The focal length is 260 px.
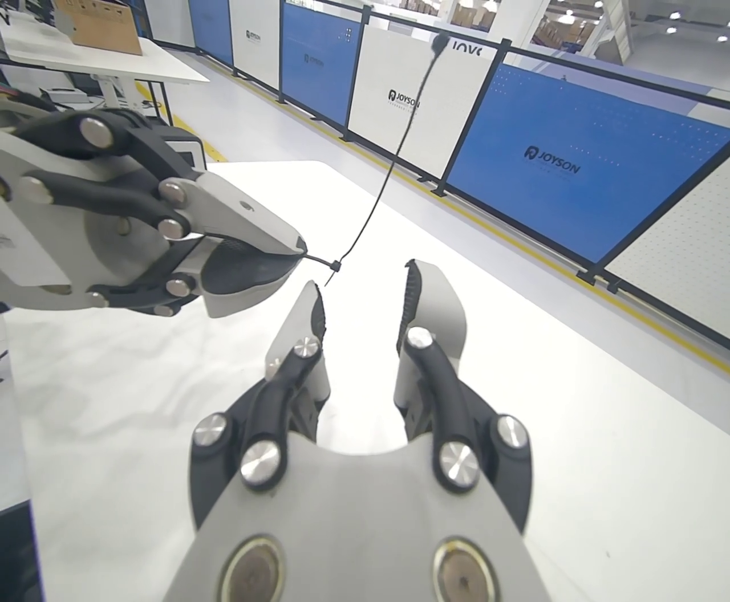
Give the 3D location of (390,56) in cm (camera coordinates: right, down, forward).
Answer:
(5.7, -204.3, 229.7)

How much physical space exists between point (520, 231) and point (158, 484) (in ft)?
7.953

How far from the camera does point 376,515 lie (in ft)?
0.166

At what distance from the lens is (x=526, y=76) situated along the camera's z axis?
1.742 meters

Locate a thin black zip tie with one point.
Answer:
(394, 153)

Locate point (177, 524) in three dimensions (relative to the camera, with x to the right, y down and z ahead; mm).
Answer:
(-141, 166, 173)

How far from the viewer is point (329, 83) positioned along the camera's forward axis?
2806mm

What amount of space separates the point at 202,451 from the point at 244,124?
2.890m

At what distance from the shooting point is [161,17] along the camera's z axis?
129.76 inches

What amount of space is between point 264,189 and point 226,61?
4.660 meters

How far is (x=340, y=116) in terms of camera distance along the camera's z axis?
114.05 inches

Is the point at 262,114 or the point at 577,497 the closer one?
the point at 577,497

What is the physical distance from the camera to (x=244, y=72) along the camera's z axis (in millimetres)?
3460

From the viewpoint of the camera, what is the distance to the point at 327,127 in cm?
270.7

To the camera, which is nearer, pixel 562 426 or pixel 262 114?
pixel 562 426

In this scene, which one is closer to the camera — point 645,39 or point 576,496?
point 576,496

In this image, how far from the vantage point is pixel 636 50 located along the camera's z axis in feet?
10.163

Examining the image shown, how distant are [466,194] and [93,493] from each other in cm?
255.1
